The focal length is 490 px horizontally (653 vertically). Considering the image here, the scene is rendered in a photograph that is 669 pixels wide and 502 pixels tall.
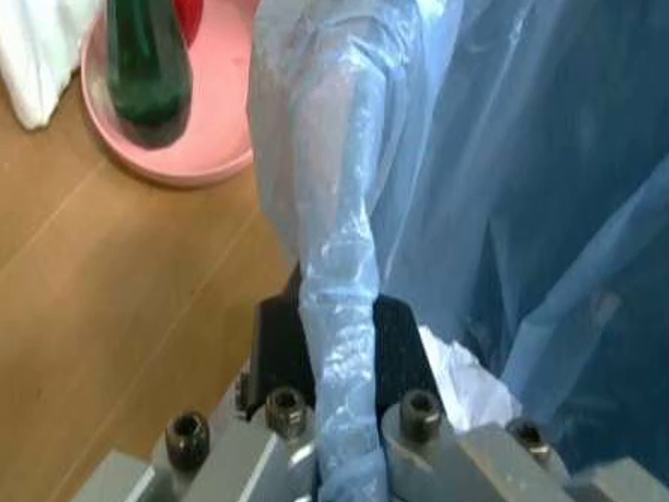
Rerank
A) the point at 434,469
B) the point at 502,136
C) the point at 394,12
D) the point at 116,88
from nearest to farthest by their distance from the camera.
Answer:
1. the point at 434,469
2. the point at 394,12
3. the point at 502,136
4. the point at 116,88

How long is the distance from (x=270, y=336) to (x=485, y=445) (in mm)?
51

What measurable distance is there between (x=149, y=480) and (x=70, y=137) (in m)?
0.453

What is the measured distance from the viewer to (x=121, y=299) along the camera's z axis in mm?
406

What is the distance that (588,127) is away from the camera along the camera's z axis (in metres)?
0.218

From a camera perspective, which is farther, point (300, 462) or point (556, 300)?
point (556, 300)

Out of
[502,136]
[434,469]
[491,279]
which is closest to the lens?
[434,469]

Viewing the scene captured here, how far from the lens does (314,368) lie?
9.9 centimetres

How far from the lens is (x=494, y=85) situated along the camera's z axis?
0.676ft

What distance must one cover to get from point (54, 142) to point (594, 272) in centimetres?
45.0

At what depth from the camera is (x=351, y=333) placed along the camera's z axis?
96 mm

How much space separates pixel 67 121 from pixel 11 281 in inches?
5.25

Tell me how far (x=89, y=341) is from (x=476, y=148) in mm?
327

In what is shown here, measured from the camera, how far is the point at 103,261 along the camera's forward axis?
41.4 centimetres

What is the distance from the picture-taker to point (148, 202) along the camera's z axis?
0.443 meters

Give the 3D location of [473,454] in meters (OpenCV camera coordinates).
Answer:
(0.022, 0.024, 0.077)

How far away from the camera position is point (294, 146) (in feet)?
0.348

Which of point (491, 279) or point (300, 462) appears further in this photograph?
point (491, 279)

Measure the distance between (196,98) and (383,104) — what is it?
0.422 m

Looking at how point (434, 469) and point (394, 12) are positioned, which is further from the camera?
point (394, 12)

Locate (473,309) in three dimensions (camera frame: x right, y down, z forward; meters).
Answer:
(0.078, 0.025, 0.281)

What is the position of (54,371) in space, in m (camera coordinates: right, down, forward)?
(-0.229, 0.074, 0.373)

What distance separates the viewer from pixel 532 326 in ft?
0.881
